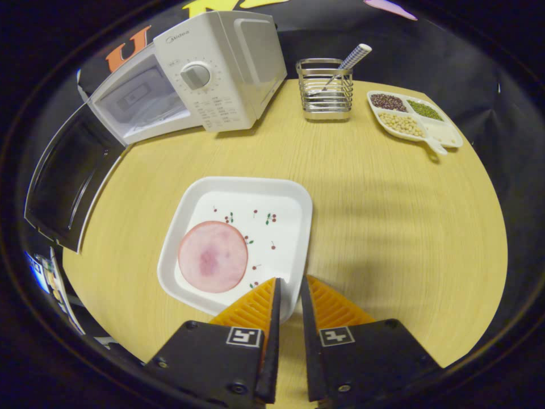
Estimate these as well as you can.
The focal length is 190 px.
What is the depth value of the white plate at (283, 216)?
The white plate at (283, 216) sits about 17.5 cm away.

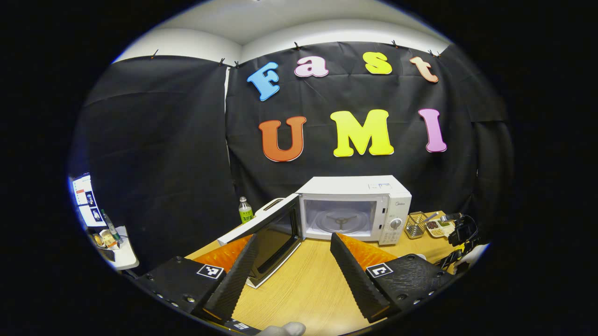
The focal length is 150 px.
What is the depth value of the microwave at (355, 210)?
The microwave at (355, 210) sits about 61.5 cm away.

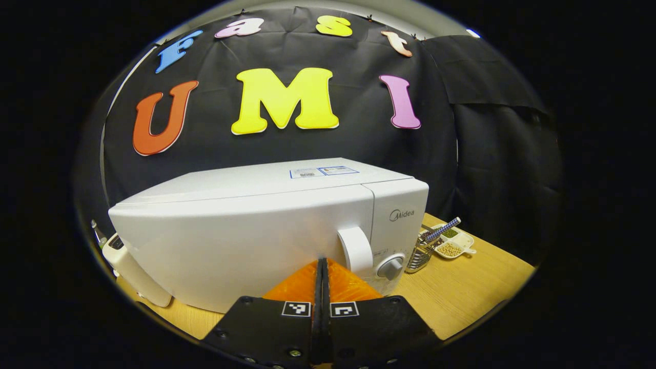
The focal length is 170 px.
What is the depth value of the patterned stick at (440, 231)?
The patterned stick at (440, 231) sits about 25.7 cm away.

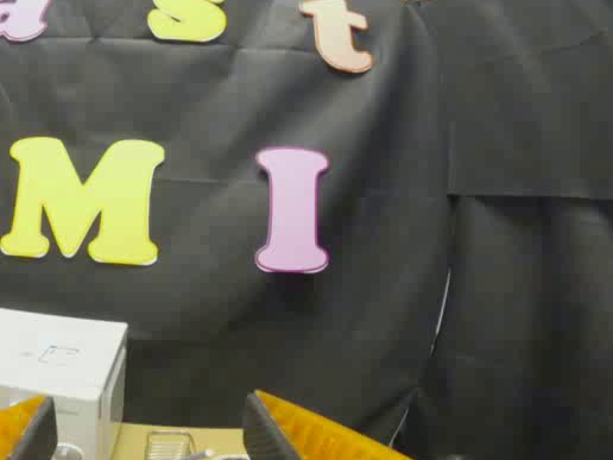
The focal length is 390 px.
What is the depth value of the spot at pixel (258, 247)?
The spot at pixel (258, 247) sits about 79.7 cm away.

